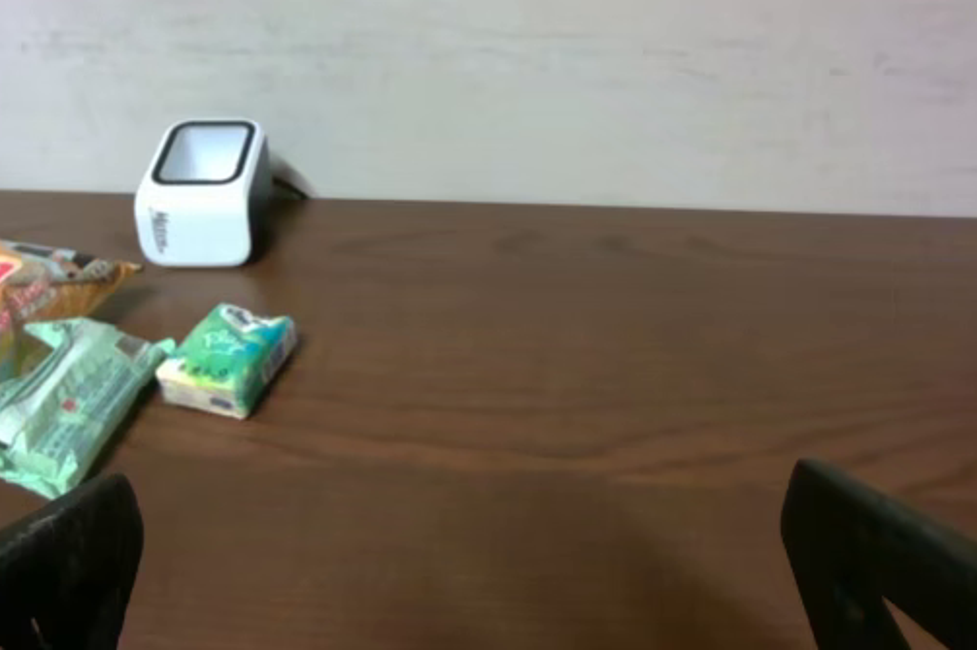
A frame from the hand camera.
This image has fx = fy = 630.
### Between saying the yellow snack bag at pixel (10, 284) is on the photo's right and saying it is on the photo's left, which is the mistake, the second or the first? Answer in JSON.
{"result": "the first"}

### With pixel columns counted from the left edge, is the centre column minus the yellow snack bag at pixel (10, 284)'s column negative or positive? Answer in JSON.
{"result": "positive"}

